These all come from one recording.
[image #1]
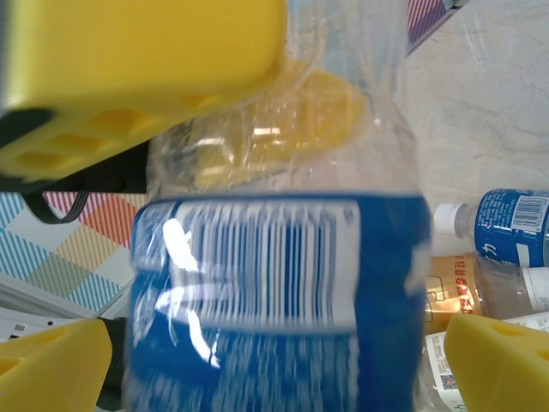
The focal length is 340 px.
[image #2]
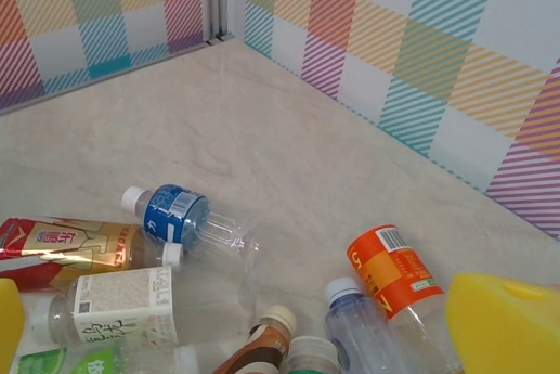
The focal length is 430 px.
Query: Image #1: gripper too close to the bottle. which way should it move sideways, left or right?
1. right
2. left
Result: 2
